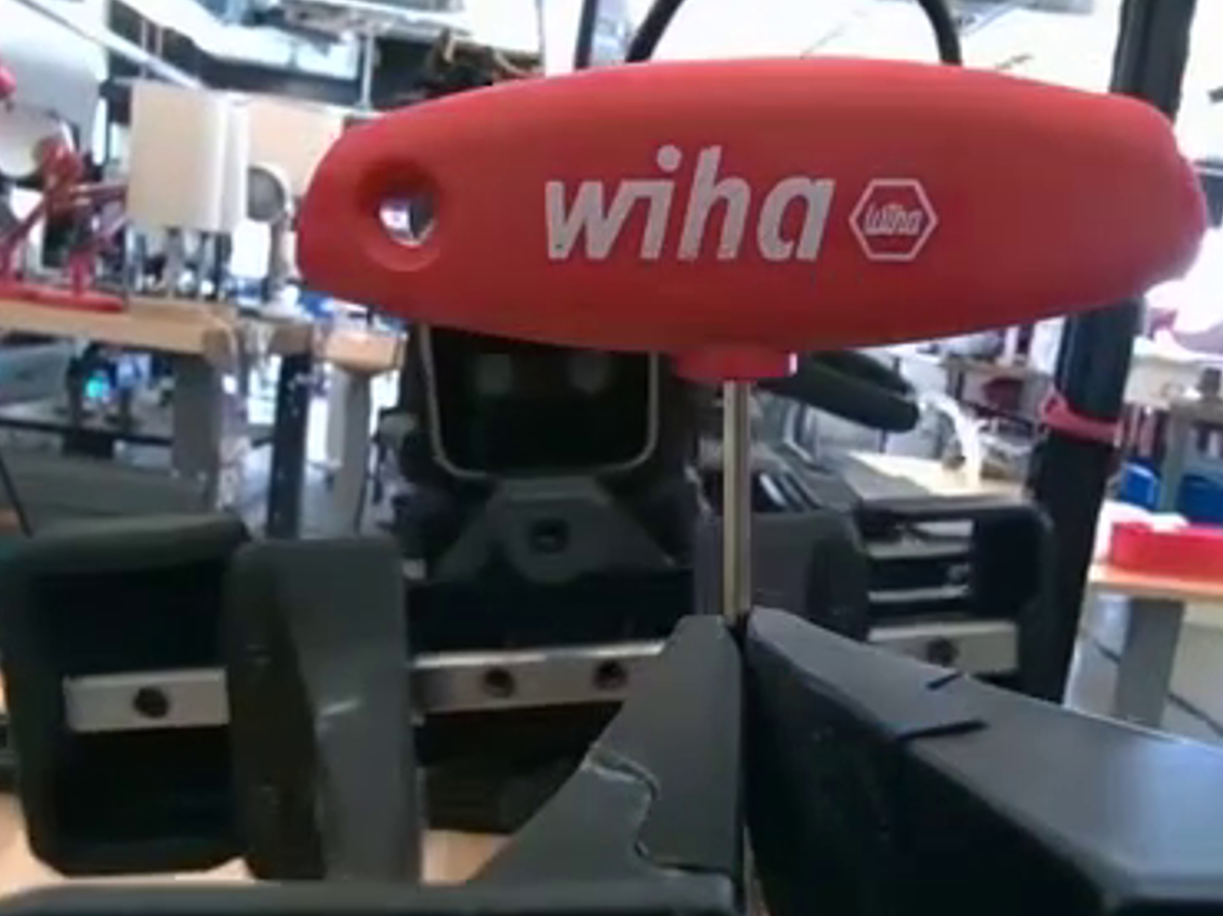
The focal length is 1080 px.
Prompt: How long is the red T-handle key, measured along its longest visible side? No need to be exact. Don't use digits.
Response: Three inches

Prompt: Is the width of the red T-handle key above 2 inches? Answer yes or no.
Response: No

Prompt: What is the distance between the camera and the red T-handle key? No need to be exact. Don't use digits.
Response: Four inches

